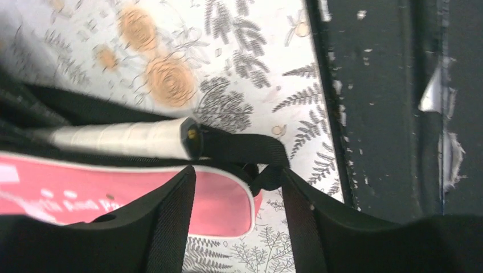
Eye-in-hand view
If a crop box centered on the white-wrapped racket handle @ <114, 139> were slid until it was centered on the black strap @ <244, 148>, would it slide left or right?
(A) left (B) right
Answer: (B) right
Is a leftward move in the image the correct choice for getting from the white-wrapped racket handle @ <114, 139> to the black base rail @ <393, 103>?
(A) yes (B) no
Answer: (B) no
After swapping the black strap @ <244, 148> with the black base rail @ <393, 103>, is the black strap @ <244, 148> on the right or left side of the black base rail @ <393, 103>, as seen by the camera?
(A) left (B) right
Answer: (B) right
